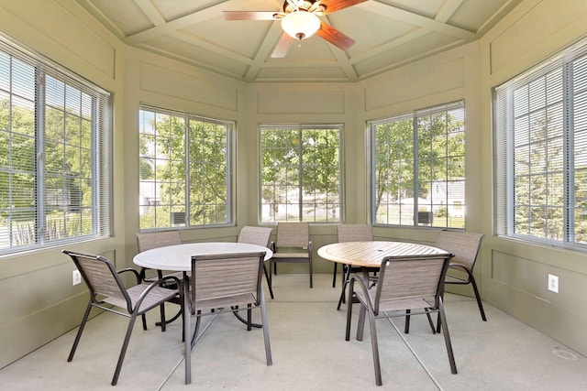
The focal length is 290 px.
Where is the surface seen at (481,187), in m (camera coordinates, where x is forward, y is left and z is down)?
(3.41, -2.18, -0.10)

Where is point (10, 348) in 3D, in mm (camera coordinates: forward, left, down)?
(2105, 2021, 1094)

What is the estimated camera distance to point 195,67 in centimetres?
401

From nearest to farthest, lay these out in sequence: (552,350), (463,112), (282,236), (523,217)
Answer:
(552,350) → (523,217) → (463,112) → (282,236)

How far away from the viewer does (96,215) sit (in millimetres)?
3111

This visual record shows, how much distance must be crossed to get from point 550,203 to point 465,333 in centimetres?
140

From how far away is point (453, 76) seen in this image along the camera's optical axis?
362cm

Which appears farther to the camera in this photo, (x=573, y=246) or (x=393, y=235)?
(x=393, y=235)

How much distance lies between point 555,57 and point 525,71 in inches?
13.0

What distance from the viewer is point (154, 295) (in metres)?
2.27

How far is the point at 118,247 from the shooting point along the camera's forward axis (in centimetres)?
329

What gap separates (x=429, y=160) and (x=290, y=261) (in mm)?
2288

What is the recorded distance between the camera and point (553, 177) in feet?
8.58

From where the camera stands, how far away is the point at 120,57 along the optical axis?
3336mm

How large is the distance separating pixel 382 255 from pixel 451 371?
931mm

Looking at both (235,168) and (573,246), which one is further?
(235,168)

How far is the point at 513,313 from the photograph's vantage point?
2891 millimetres

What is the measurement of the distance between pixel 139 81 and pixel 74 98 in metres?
0.85

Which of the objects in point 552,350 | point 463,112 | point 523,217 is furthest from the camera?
point 463,112

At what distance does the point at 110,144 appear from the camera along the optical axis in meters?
3.29

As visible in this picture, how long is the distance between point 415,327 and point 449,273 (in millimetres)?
1369

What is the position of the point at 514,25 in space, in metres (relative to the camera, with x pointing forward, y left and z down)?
(2.89, -2.16, -1.67)

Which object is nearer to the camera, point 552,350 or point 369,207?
point 552,350
